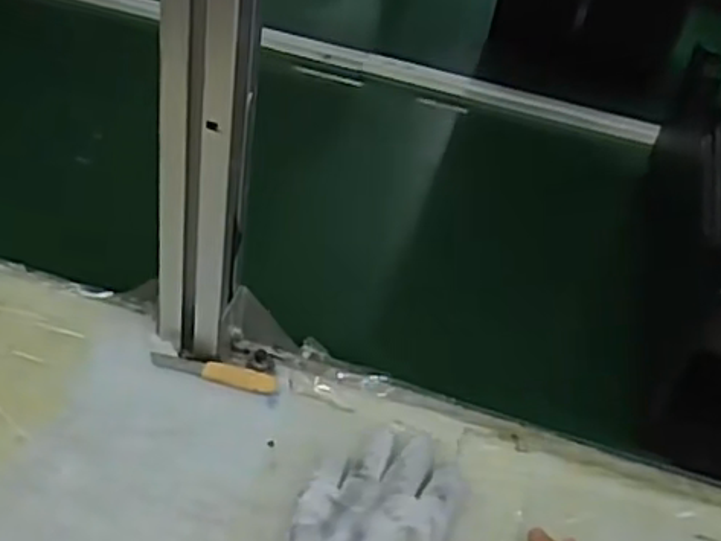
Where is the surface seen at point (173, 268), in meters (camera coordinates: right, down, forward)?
(-0.112, -0.001, 0.524)

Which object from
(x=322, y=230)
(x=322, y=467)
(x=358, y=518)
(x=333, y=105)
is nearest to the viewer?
(x=358, y=518)

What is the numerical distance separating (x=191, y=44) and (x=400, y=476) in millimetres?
258

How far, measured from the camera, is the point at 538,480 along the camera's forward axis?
0.534 meters

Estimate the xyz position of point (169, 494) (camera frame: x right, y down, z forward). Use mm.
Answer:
(-107, 126, 492)

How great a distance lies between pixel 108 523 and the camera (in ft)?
1.543

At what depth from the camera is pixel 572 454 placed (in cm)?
55.6

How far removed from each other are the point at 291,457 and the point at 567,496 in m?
0.164

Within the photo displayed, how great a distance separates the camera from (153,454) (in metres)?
0.507

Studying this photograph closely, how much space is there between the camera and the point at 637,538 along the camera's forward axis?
511mm

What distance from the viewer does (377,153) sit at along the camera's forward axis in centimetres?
85.8

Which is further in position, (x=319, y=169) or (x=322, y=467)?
(x=319, y=169)

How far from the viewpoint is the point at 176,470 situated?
0.503m

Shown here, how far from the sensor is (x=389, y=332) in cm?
69.9

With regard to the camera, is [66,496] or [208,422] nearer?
[66,496]

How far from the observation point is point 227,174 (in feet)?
1.555

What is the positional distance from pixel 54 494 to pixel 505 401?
0.329 m

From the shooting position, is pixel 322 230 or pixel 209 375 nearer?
pixel 209 375

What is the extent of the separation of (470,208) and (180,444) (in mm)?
355

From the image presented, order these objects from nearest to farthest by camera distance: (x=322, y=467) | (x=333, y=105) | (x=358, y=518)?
1. (x=358, y=518)
2. (x=322, y=467)
3. (x=333, y=105)

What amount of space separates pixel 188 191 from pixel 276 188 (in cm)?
32.1

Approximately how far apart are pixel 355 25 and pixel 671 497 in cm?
103.8

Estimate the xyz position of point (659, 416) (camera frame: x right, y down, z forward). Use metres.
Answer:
(0.195, 0.096, 0.590)
